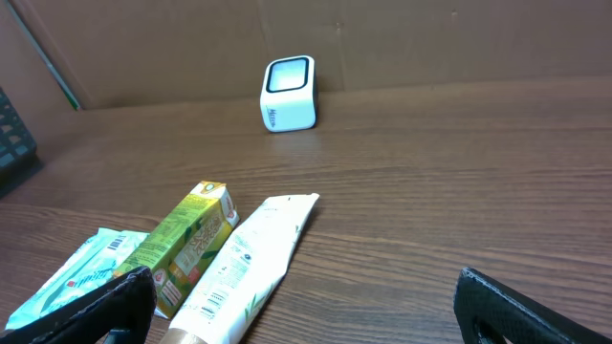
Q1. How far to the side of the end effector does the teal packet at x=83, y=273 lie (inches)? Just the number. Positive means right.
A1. -9.0

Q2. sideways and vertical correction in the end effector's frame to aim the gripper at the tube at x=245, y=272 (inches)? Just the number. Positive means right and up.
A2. (-2.0, -4.8)

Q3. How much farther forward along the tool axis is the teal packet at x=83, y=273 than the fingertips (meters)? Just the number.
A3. 0.171

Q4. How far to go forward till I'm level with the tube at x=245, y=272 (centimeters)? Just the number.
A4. 13.8

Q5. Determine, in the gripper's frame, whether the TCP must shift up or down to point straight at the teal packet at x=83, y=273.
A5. down

